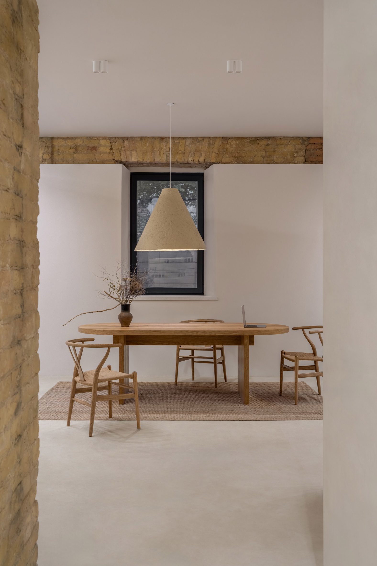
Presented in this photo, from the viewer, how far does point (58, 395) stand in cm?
507

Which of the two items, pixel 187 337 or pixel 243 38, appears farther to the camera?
pixel 187 337

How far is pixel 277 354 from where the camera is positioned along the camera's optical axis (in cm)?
602

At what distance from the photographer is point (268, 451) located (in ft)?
11.5

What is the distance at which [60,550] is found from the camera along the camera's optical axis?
221 centimetres

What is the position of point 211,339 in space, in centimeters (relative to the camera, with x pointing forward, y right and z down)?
(491, 24, 59)

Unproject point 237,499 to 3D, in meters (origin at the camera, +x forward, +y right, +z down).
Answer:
(2.73, 0.28, 1.26)

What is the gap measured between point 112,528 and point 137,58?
3365 millimetres

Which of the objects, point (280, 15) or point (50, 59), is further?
point (50, 59)

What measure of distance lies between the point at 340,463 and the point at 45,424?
312 cm

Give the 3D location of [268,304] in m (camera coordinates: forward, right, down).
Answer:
(6.00, 1.02, 0.27)

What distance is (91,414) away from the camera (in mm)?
3814

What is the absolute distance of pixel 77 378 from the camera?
4066 millimetres

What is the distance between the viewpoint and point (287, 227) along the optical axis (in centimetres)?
601

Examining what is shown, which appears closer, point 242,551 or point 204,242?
point 242,551

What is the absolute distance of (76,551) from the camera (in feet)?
7.24

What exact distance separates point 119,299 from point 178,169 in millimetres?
2363

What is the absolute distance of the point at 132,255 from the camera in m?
6.45

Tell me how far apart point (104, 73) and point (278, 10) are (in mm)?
1635

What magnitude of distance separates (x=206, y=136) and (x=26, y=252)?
15.1 feet

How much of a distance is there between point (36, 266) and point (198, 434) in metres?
2.47

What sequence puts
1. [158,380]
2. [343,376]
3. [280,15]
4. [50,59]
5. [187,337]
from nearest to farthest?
[343,376] < [280,15] < [50,59] < [187,337] < [158,380]

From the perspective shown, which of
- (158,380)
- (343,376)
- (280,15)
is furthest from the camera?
(158,380)
